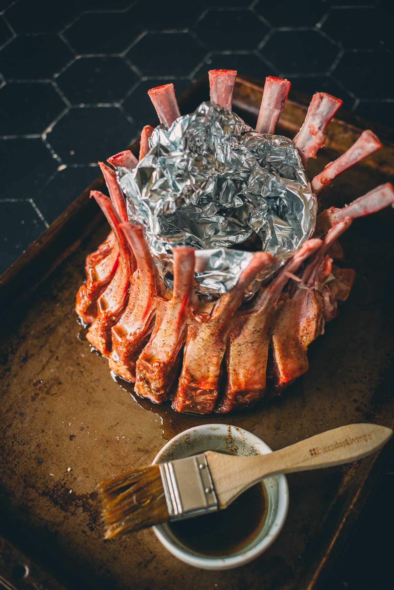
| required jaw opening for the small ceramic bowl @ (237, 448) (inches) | 3.8 |
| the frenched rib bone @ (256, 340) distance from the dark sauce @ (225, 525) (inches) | 5.1 |
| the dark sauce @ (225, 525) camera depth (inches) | 19.6 |
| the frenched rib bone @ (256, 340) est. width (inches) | 1.1 |
